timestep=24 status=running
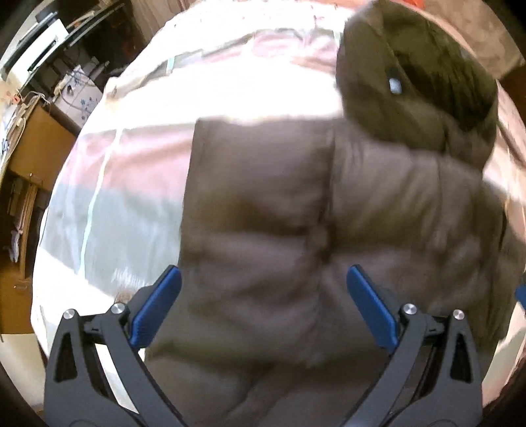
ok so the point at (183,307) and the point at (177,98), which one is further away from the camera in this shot the point at (177,98)
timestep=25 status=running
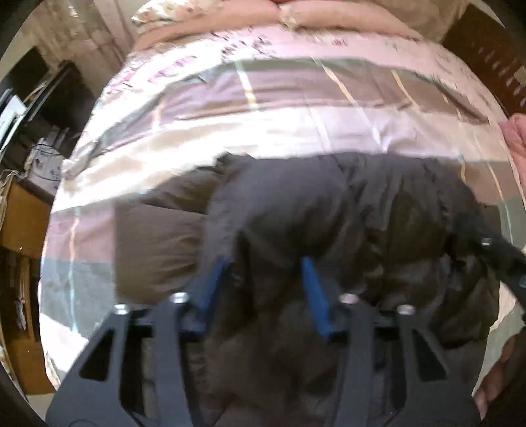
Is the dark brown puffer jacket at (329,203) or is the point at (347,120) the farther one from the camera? the point at (347,120)
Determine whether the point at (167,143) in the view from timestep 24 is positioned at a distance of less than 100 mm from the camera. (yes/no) no
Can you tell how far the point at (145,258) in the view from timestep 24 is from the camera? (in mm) ~229 mm
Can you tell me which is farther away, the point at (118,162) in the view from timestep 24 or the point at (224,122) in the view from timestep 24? the point at (118,162) in the view from timestep 24
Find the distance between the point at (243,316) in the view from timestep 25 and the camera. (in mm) ~120 mm
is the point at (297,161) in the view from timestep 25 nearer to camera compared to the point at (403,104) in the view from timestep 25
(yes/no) yes
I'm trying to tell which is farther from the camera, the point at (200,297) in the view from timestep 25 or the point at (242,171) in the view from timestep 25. the point at (242,171) in the view from timestep 25
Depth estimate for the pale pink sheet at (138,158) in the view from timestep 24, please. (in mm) ~269 mm
